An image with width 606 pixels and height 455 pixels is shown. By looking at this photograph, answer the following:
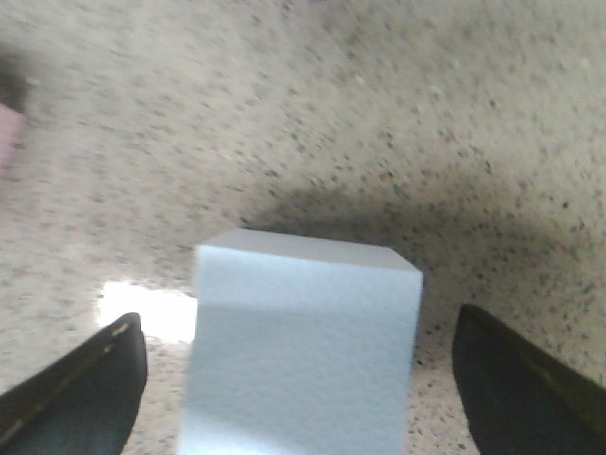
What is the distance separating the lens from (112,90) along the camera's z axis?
0.18 metres

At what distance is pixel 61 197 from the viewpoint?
0.602ft

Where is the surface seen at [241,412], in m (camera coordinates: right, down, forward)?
(-0.015, 0.051, 0.122)

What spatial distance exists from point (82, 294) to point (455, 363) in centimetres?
14.2

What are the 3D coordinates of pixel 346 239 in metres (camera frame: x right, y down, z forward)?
(0.018, 0.009, 0.180)

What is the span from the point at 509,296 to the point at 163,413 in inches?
5.60

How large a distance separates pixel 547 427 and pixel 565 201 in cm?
12.1

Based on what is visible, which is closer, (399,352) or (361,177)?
(399,352)

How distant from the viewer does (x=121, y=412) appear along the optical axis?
0.332 feet

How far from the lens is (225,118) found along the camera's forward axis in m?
0.18

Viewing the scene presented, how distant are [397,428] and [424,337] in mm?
64

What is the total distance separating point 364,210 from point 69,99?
4.81 inches

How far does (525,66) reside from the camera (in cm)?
17.5

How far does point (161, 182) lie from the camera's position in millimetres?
182

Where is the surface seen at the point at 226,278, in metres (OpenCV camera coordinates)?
(-0.019, 0.016, 0.120)

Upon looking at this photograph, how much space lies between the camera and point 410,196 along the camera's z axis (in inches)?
7.03

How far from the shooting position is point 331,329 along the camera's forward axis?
120 millimetres

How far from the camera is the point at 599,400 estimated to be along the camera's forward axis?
76mm

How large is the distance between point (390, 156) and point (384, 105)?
19 mm

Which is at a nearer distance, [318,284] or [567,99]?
[318,284]

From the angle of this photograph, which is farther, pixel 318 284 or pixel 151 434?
pixel 151 434
